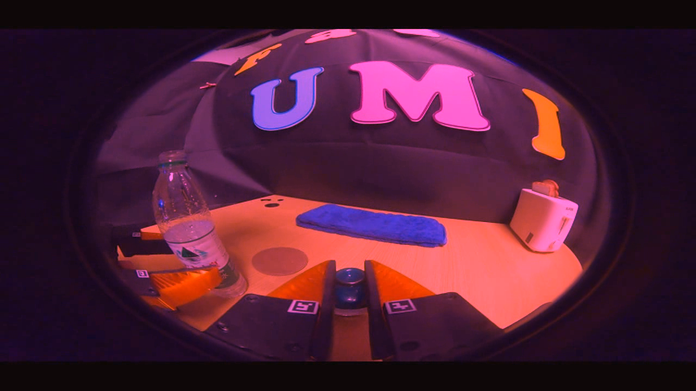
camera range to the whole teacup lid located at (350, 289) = 4.3 inches.
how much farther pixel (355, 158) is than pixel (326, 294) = 14.6 inches.
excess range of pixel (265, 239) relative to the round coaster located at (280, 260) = 2.6 inches.
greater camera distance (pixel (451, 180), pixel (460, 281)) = Pixel (451, 180).
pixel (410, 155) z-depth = 15.4 inches.
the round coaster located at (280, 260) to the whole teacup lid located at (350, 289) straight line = 6.9 inches.
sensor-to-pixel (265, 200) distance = 23.4 inches.
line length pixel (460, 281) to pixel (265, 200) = 26.3 inches.
